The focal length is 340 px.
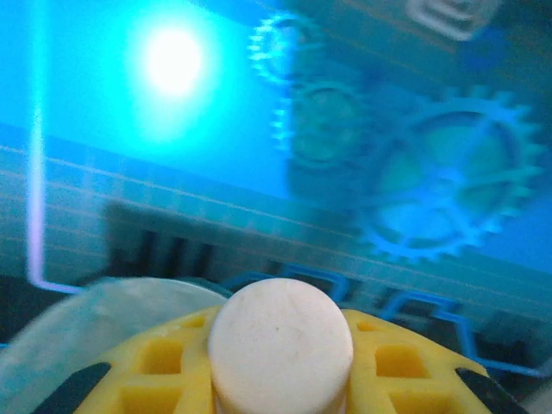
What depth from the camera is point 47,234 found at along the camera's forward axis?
468 millimetres

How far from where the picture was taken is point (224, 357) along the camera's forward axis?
66 millimetres

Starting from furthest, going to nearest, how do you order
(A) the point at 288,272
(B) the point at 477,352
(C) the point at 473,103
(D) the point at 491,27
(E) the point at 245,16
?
(B) the point at 477,352, (A) the point at 288,272, (C) the point at 473,103, (D) the point at 491,27, (E) the point at 245,16

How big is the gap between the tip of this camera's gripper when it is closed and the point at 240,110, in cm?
34.8

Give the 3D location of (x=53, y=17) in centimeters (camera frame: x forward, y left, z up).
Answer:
(33.7, 22.6, 19.2)

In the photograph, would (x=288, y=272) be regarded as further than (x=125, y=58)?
Yes

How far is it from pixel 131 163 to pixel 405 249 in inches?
16.95

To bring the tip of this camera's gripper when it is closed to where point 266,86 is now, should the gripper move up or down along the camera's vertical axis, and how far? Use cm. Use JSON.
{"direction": "up", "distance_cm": 17.5}

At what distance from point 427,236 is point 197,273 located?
37.0 cm

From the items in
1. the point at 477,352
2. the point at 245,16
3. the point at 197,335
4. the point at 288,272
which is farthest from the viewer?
the point at 477,352

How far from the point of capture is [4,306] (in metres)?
0.529

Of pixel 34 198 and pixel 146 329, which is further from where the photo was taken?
pixel 34 198

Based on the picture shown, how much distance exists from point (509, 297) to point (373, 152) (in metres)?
0.433

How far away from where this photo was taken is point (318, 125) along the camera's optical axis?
0.423 m

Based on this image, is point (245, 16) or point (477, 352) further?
point (477, 352)

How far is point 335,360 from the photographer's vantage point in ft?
0.218

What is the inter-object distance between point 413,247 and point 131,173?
438 millimetres

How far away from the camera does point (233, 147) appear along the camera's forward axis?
1.404 feet

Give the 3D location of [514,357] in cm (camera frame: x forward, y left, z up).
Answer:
(72.9, -52.4, -33.1)

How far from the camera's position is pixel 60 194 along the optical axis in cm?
43.8

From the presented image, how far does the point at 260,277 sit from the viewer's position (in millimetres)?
546

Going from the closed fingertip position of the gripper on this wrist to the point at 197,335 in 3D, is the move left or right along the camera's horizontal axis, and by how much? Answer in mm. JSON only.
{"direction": "left", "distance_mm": 19}

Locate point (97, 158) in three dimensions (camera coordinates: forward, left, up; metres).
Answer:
(0.418, 0.223, 0.060)

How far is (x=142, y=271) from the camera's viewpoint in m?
0.518

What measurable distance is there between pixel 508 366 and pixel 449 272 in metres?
0.368

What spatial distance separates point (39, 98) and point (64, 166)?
8.3 cm

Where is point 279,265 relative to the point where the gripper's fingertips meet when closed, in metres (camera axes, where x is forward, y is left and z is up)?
(0.444, -0.004, -0.059)
